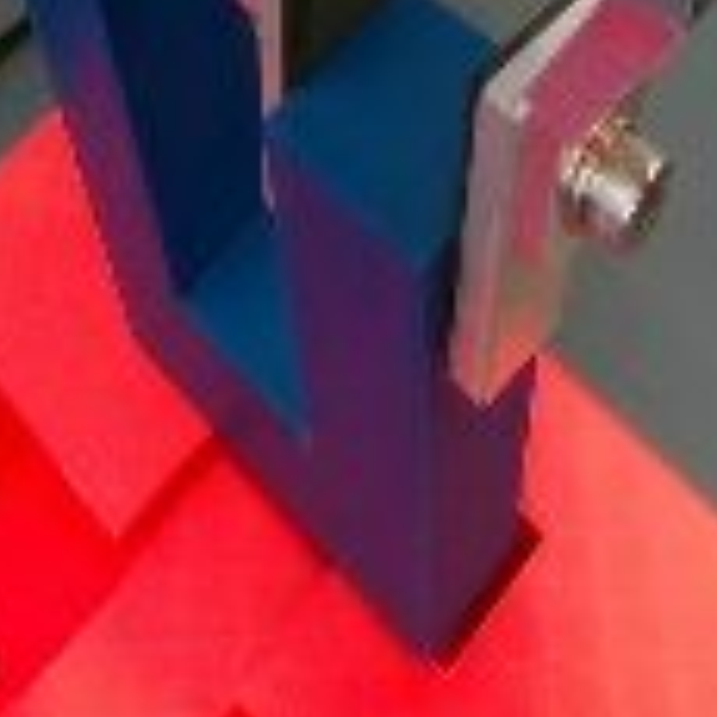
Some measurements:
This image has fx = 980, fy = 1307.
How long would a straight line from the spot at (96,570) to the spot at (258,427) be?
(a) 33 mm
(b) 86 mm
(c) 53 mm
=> (b)
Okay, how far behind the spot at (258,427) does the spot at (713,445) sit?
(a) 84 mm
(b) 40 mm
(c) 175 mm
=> (a)
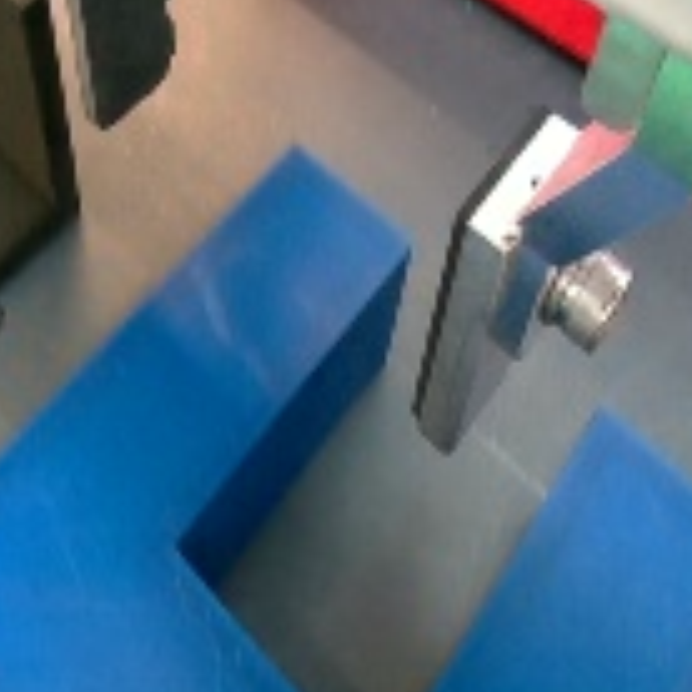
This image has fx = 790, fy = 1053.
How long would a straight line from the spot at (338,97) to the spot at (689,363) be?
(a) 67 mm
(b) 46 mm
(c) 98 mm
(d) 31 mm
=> (c)
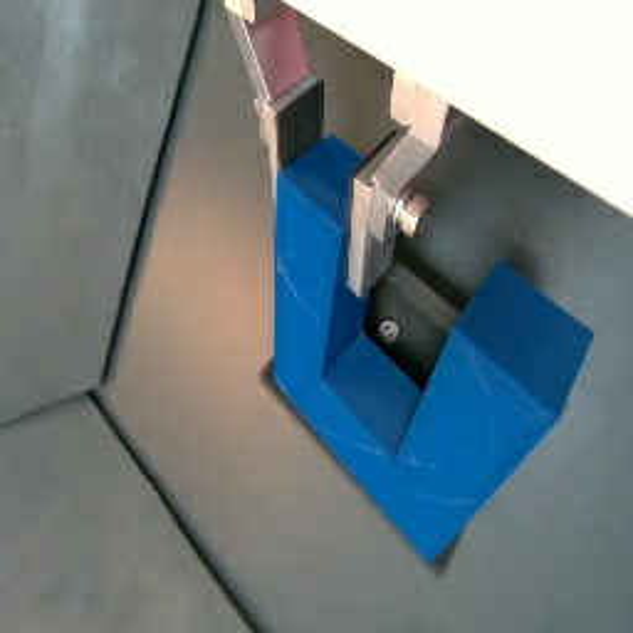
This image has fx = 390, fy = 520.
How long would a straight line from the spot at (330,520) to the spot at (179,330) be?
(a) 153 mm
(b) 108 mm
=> (a)
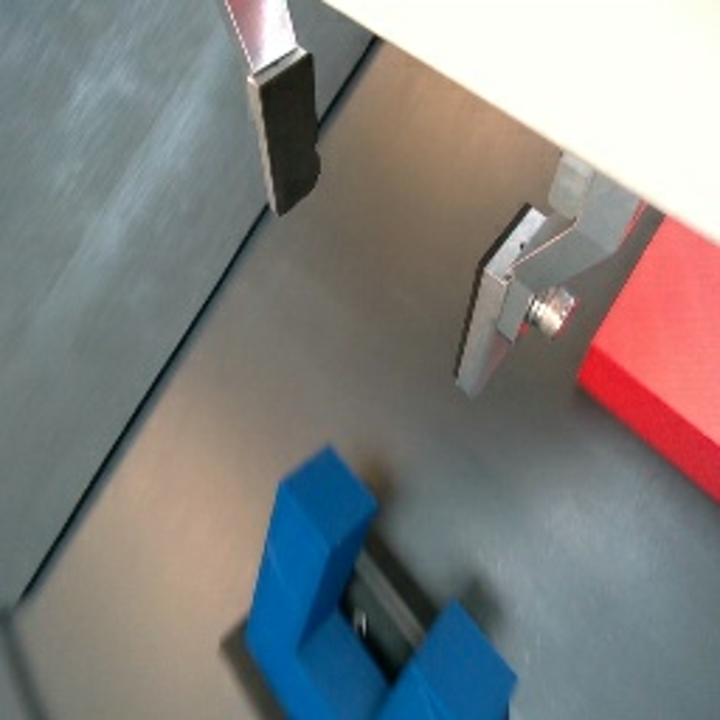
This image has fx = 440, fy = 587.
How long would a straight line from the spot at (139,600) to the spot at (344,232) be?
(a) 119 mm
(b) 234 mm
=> (b)
